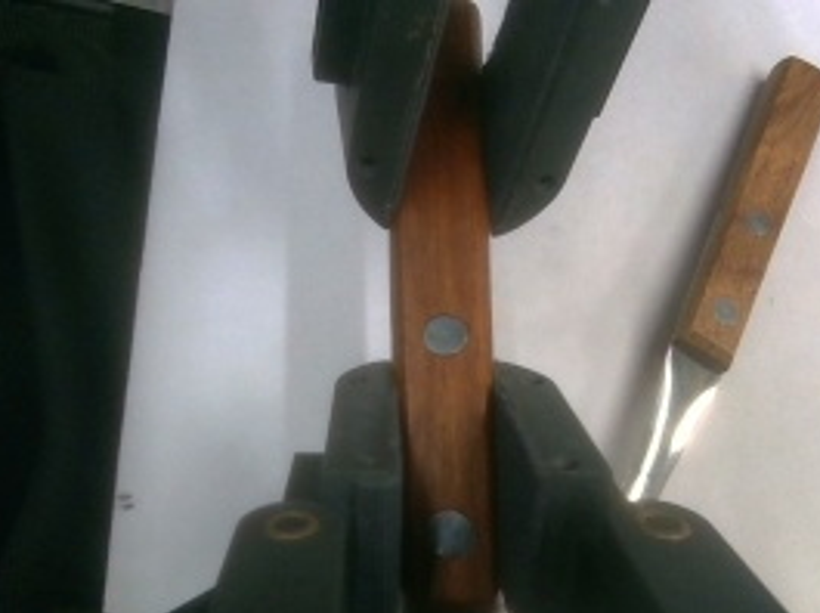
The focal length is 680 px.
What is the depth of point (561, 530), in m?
0.068
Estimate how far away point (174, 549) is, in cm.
11.6
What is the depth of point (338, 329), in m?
0.134
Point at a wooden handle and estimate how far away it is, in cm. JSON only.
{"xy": [784, 128], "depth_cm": 16.3}
